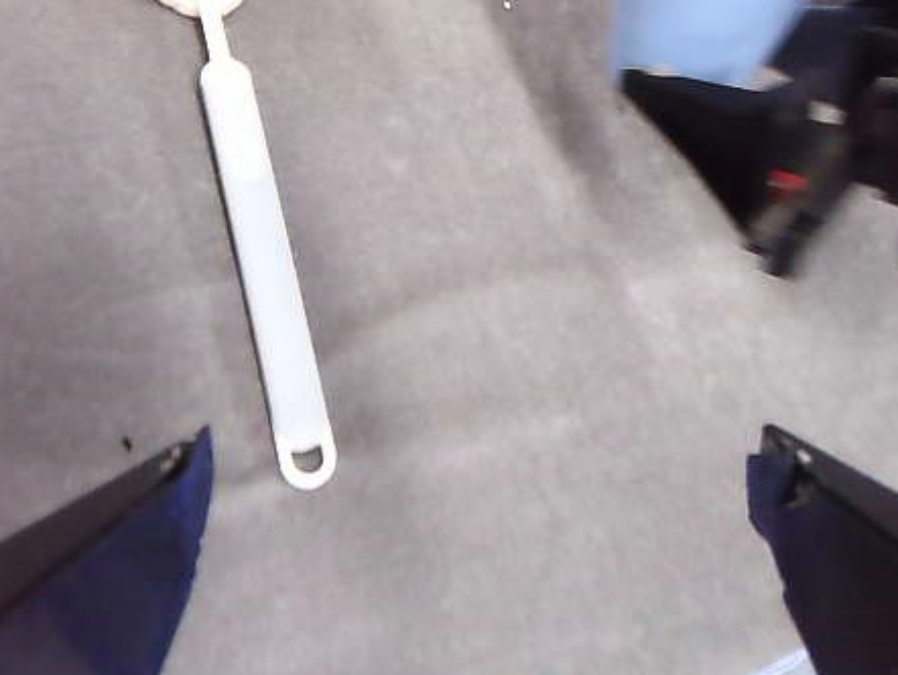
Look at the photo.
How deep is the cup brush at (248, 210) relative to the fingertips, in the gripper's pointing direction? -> Roughly 210 millimeters.
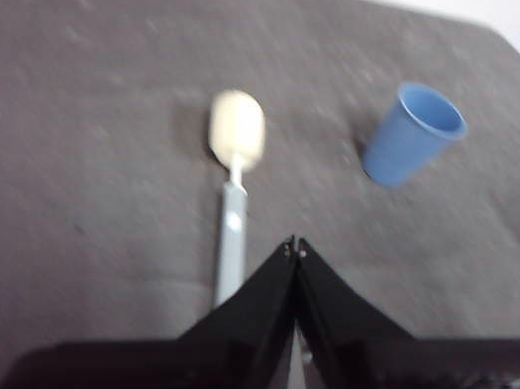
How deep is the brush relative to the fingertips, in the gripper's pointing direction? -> Roughly 278 millimeters.
